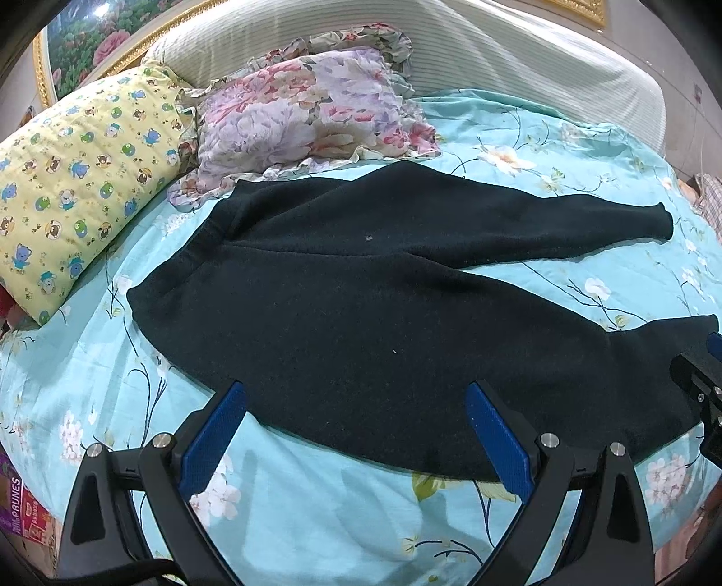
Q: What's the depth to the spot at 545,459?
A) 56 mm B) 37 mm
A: A
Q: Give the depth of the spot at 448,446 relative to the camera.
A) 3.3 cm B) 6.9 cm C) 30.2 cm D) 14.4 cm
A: D
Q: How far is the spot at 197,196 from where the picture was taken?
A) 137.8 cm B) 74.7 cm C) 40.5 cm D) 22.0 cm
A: C
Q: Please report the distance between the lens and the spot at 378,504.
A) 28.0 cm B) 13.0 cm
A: B
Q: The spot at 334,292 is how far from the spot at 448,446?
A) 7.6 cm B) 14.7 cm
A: B
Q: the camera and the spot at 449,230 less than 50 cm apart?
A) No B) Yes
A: B
